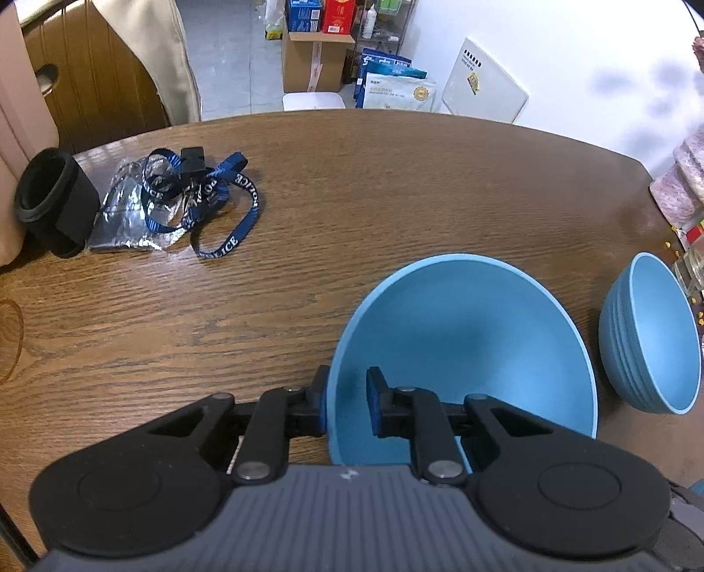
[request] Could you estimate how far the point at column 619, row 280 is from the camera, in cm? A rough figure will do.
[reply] I'd say 21 centimetres.
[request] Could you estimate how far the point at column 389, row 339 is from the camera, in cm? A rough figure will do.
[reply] I'd say 17 centimetres.
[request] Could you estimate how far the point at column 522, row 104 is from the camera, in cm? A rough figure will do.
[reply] I'd say 82 centimetres.
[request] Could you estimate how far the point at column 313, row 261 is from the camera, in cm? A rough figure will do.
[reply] I'd say 23 centimetres.
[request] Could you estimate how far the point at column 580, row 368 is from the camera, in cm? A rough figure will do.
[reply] I'd say 15 centimetres.
